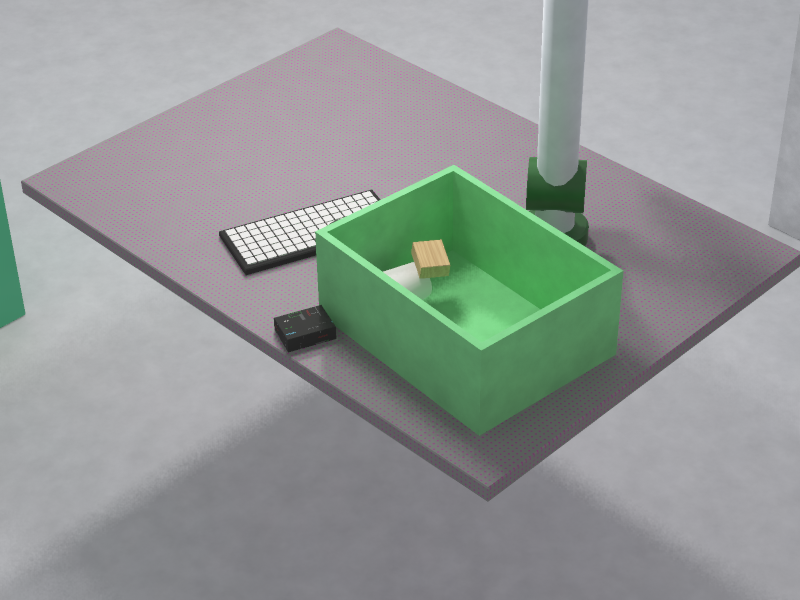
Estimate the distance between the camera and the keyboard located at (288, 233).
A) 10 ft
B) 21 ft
A
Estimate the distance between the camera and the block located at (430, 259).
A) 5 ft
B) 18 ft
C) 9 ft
C
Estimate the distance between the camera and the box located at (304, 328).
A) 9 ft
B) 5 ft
A
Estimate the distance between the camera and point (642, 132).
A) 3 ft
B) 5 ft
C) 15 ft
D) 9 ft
C
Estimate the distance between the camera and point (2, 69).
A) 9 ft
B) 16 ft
B
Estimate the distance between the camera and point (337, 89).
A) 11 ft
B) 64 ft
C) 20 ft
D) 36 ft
A
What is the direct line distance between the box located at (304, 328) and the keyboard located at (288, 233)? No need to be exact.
1 ft
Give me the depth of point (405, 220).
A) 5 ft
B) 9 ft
B
